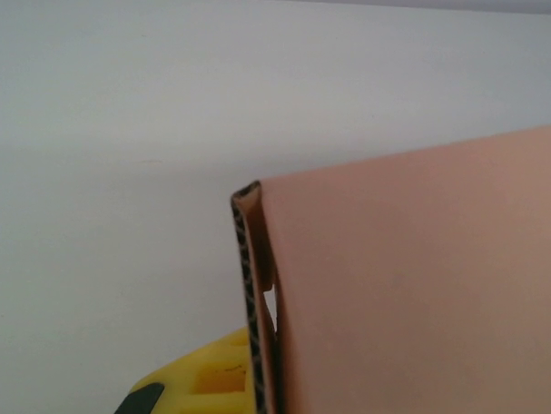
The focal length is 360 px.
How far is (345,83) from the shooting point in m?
0.38

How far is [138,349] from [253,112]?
0.22 metres

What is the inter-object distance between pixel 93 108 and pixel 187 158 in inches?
3.90

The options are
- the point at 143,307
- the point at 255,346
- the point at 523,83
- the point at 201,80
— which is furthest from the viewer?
the point at 523,83

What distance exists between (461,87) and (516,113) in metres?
0.07

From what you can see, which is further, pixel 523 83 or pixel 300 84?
pixel 523 83

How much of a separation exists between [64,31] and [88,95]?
109 mm

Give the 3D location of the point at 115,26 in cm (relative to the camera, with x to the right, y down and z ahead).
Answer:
(-17.3, -19.5, 38.3)

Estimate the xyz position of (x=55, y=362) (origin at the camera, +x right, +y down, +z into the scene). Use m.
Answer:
(-0.120, 0.085, 0.192)

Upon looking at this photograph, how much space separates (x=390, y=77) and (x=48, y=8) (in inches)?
15.07

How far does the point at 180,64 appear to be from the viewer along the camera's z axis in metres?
0.36

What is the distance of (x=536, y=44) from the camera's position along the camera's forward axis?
495 millimetres

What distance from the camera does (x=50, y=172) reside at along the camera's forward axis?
0.861 feet

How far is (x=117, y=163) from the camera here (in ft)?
0.91

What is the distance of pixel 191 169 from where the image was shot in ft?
0.93

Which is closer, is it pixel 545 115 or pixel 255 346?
pixel 255 346

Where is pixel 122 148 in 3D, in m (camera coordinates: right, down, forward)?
(-0.123, -0.047, 0.286)

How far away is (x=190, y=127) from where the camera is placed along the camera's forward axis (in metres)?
0.31

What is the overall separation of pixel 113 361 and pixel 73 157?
0.16 meters

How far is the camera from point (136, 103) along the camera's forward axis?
0.32 metres

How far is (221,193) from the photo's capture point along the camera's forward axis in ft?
0.90

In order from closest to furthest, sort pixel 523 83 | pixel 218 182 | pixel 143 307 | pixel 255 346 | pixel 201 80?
pixel 255 346
pixel 143 307
pixel 218 182
pixel 201 80
pixel 523 83

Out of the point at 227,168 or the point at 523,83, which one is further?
the point at 523,83
